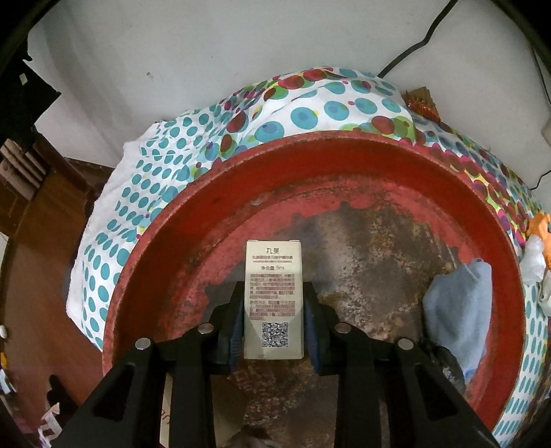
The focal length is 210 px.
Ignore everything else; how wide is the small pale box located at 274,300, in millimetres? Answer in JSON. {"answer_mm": 29}
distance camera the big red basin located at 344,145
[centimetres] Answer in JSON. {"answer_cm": 13.5}
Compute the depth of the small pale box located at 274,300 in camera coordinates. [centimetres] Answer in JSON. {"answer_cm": 10.0}
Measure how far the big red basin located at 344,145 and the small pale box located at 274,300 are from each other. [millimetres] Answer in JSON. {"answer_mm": 113}
